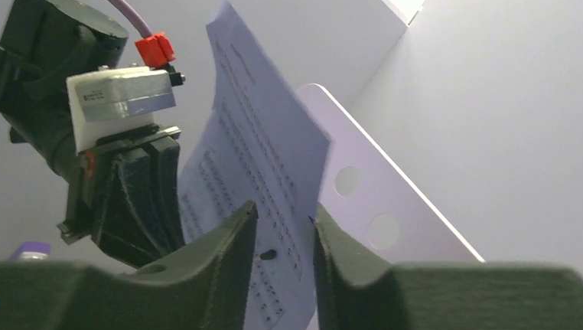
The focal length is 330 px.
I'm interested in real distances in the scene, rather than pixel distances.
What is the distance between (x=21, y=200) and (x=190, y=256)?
2.482ft

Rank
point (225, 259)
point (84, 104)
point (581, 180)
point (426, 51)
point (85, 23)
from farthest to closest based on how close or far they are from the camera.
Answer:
point (426, 51) > point (581, 180) > point (85, 23) > point (84, 104) > point (225, 259)

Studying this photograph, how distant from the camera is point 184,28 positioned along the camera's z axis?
0.604 meters

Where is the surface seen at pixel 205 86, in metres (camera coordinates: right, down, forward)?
(-0.173, -0.158, 0.669)

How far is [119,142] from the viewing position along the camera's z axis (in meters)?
0.226

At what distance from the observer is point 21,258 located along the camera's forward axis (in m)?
0.531

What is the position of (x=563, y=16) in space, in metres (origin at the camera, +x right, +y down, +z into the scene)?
(0.446, -0.243, 0.536)

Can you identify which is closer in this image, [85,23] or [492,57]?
[85,23]

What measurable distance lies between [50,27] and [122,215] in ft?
0.470

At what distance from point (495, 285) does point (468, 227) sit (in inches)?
23.21

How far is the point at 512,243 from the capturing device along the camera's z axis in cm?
49.0

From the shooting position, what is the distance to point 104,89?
189 mm

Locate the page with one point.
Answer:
[262, 138]

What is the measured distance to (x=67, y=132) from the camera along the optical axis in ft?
0.811

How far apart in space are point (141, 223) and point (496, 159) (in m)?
0.549

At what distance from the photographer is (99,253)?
0.786 meters

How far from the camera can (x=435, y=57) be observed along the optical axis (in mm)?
713

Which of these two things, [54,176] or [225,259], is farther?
[54,176]
